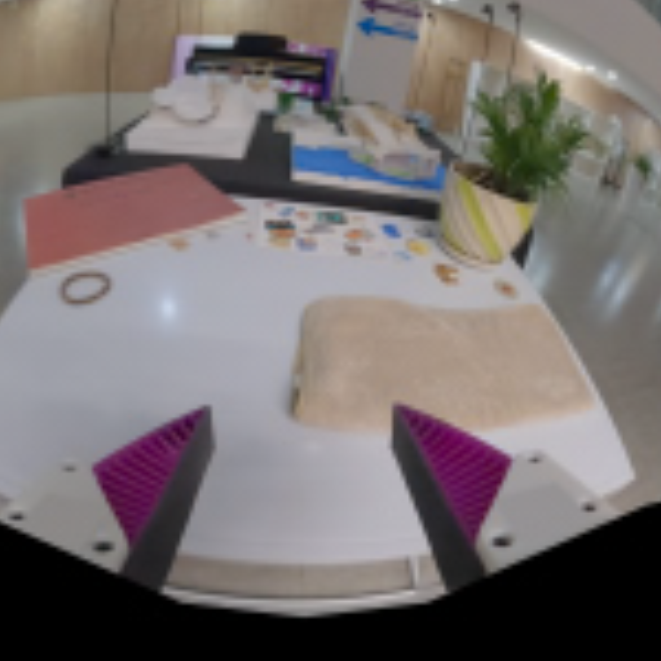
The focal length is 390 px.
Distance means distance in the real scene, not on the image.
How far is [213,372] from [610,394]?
217.1 cm

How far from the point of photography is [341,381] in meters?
0.39

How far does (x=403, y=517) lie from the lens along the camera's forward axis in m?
0.31

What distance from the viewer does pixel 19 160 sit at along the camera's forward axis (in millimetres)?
2311

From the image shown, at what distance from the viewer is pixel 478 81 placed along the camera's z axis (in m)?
4.68

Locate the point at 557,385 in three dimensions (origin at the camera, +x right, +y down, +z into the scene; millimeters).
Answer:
(297, 84, 439)

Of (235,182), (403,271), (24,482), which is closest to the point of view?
(24,482)

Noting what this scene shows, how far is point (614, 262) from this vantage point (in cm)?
307.4

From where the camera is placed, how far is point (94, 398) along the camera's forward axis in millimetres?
325

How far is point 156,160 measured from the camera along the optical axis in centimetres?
83.2

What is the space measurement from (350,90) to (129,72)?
3.56 meters

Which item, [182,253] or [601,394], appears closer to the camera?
[182,253]

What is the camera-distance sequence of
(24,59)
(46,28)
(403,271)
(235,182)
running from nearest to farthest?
(403,271) < (235,182) < (46,28) < (24,59)

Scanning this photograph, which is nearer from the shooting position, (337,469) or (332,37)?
(337,469)

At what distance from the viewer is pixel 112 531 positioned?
0.07 m

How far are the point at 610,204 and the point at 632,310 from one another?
3690 millimetres

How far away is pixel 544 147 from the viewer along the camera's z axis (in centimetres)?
50.8

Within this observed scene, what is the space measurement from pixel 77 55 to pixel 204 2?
2.14 metres

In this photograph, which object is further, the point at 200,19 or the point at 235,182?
the point at 200,19

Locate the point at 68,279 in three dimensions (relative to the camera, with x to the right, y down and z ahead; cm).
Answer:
(-35.1, -5.5, 42.9)

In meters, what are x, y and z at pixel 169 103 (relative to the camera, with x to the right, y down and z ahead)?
(-0.440, -0.610, 0.857)

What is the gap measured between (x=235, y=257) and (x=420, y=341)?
0.28 m

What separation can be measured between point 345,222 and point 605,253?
150.34 inches
